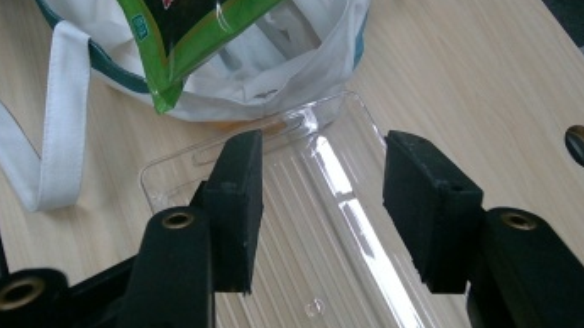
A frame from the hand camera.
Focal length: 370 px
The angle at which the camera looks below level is 71 deg.
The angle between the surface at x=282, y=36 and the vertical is 51 deg.
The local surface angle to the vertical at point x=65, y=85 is 55 deg.
